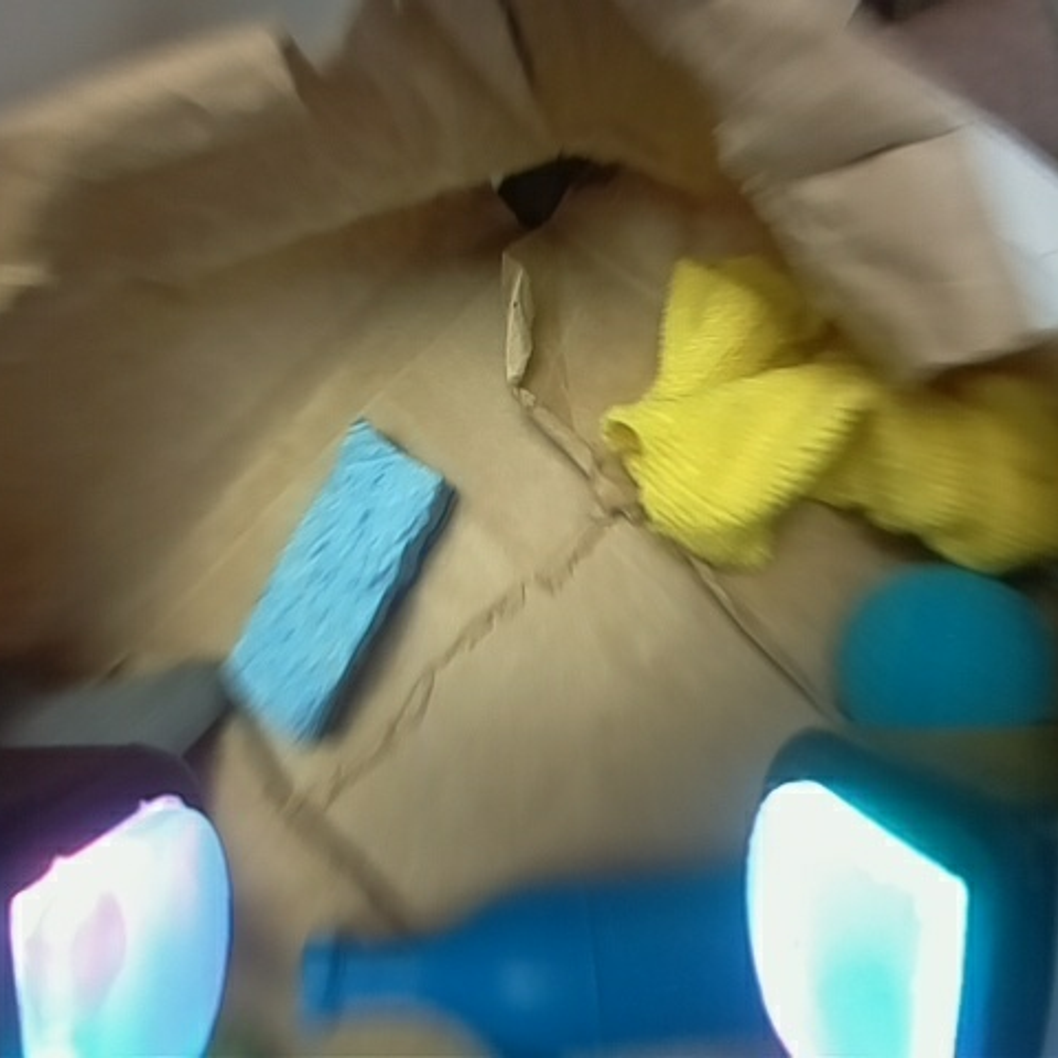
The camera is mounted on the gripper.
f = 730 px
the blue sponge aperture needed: 2.9 cm
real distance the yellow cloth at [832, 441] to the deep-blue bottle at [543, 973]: 11.4 cm
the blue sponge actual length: 6.6 cm
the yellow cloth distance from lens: 13.7 cm
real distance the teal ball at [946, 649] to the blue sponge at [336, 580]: 12.4 cm
